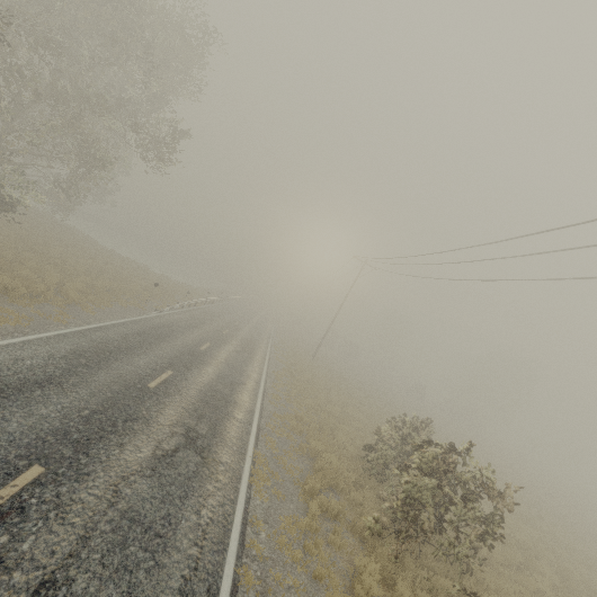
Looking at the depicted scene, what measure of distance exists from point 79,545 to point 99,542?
290 millimetres

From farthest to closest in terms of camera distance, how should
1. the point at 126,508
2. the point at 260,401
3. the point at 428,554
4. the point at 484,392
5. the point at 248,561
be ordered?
1. the point at 484,392
2. the point at 260,401
3. the point at 428,554
4. the point at 248,561
5. the point at 126,508

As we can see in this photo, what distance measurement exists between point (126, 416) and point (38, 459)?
2.74 metres

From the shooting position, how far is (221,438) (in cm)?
1102

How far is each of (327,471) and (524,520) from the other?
15.3 meters

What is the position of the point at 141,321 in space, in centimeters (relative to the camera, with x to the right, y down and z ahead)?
(-781, 110, 1888)

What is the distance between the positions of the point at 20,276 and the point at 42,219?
24.1 meters

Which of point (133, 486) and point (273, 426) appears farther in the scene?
point (273, 426)

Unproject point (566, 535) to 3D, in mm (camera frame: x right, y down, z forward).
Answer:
(15927, 14001, 21234)

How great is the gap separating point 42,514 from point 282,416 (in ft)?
36.6

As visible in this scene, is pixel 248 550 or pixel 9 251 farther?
pixel 9 251

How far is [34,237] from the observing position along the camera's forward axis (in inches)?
1018

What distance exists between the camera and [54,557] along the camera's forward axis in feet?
17.3

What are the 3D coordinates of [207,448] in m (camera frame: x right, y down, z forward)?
(-2.35, 3.96, 10.06)

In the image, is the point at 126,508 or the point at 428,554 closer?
the point at 126,508

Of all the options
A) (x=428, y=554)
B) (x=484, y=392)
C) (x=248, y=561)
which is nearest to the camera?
(x=248, y=561)
